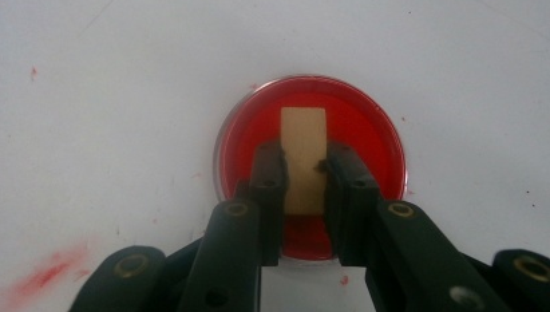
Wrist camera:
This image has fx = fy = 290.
Between the small wooden block near <303, 157> and the spot at <213, 228>, the one more in the foreground is the spot at <213, 228>.
As for the spot at <19, 288> and the spot at <511, 30>, the farther away is the spot at <511, 30>.
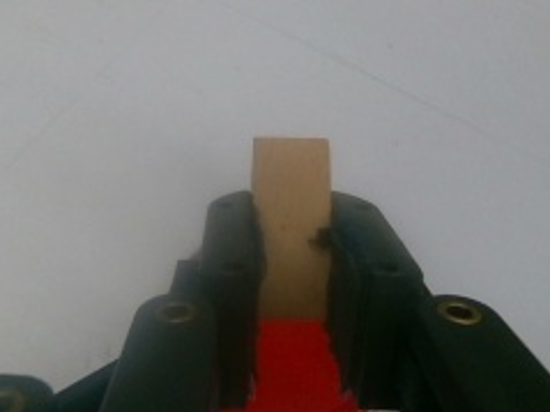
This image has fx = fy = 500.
Between the spot at <498, 125> and the tan wooden stamp block near <291, 215>, the one more in the foreground is the tan wooden stamp block near <291, 215>.
As for the spot at <357, 240> and the spot at <153, 24>, the farther away is the spot at <153, 24>.
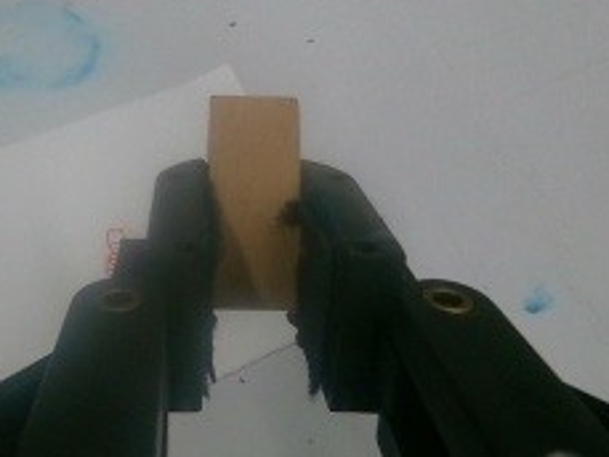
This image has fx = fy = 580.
Between the spot at <570, 128> and the small upright wooden block near <253, 160>, the one more in the foreground is the small upright wooden block near <253, 160>.
